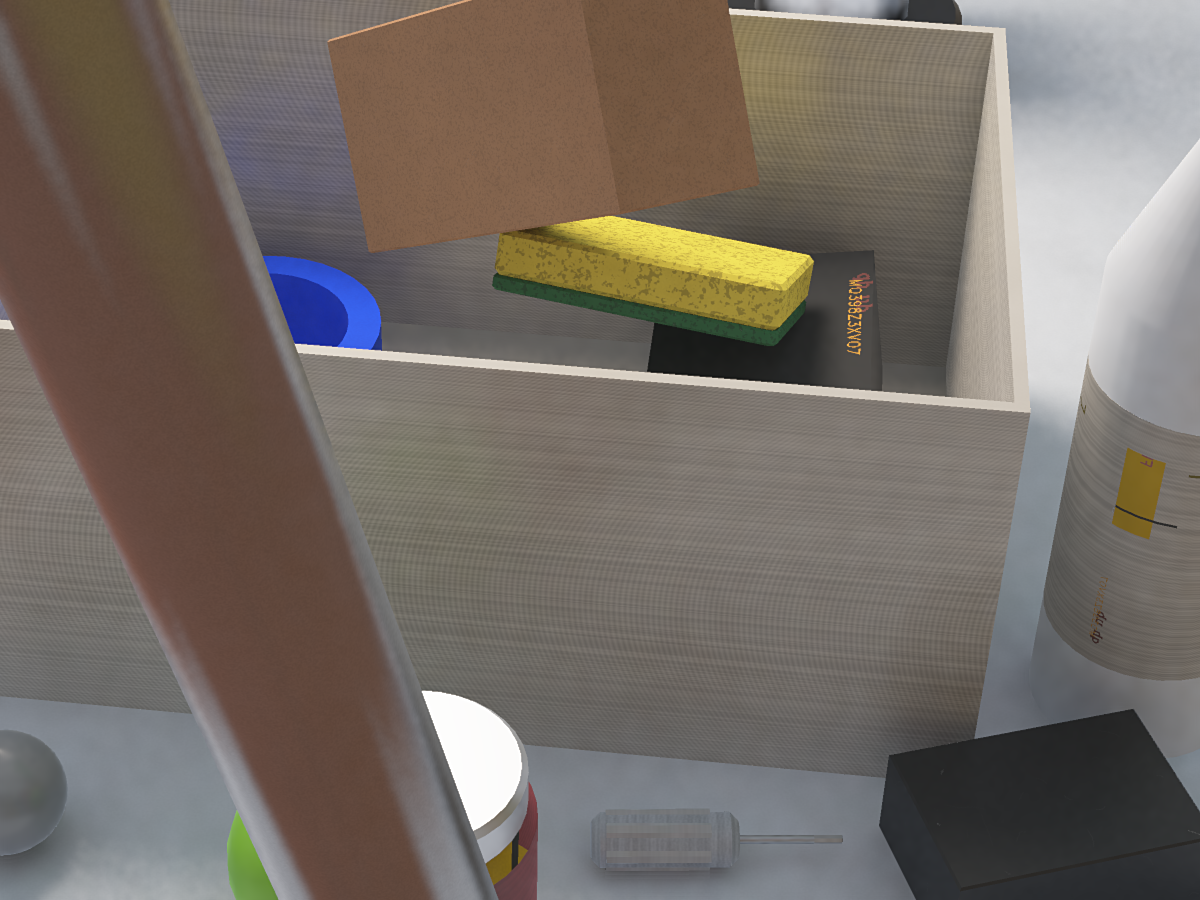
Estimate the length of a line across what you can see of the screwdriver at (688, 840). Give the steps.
Physical span ≈ 8.8 cm
Edges: (590, 840), (842, 840)
Apparent span = 842 − 590 = 252 px
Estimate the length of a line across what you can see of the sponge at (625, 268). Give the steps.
Physical span ≈ 12.5 cm
Edges: (498, 243), (805, 304)
Apparent span = √((805 − 498)² + (304 − 243)²) = 313 px
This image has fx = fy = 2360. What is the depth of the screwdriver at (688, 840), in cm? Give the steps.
Distance = focal length × physical span ÷ apparent span = 2360 × 8.8 ÷ 252 = 82.4 cm
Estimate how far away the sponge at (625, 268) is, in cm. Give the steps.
Distance = focal length × physical span ÷ apparent span = 2360 × 12.5 ÷ 313 = 94.2 cm
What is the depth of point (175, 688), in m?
0.869
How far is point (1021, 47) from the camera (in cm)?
129.9
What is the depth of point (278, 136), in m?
1.018
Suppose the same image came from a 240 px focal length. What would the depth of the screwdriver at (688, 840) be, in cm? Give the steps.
Distance = focal length × physical span ÷ apparent span = 240 × 8.8 ÷ 252 = 8.4 cm
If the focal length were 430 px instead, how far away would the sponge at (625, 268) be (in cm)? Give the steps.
Distance = focal length × physical span ÷ apparent span = 430 × 12.5 ÷ 313 = 17.2 cm
